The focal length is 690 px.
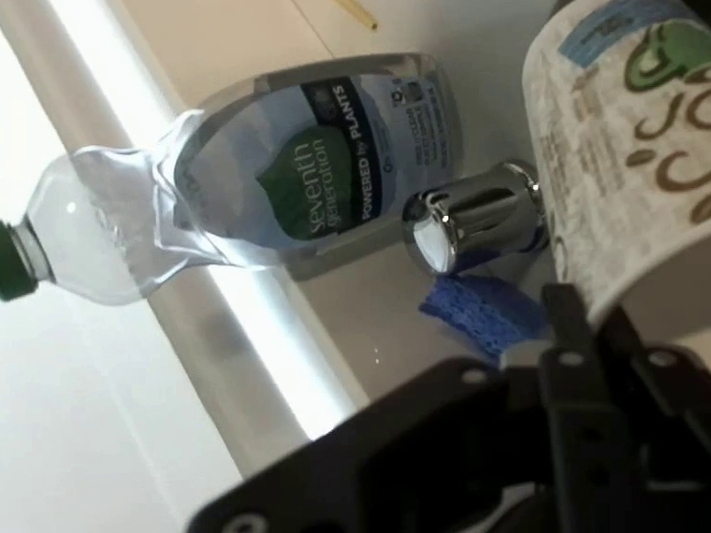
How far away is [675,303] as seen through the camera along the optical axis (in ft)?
0.600

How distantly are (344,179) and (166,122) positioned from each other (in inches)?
6.56

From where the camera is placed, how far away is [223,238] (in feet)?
1.017

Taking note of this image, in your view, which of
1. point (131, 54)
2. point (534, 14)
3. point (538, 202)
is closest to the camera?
point (534, 14)

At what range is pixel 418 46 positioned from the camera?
36.6 cm

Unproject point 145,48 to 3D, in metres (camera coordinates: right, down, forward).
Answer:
(-0.126, -0.134, 0.439)

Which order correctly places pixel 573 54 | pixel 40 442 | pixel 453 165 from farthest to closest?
1. pixel 40 442
2. pixel 453 165
3. pixel 573 54

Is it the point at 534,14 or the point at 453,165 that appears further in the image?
the point at 453,165

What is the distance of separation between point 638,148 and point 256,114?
19.5 cm

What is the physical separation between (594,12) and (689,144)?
68mm

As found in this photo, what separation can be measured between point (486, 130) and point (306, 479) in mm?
275

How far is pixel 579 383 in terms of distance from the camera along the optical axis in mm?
115

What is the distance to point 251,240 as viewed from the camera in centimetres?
31.3

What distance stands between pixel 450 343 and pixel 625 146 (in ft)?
0.696

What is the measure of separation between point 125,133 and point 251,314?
169 millimetres

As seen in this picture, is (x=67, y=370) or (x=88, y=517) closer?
(x=88, y=517)

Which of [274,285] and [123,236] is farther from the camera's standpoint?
[274,285]

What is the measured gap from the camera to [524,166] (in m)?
0.324

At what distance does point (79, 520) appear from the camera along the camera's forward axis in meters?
0.375

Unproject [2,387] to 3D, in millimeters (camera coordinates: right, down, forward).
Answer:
(-190, 66, 405)

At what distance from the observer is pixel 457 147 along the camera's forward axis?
1.176 feet

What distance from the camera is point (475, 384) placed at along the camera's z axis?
114 mm

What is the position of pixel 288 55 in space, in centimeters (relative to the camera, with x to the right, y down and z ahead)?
(-4.1, -13.5, 44.6)
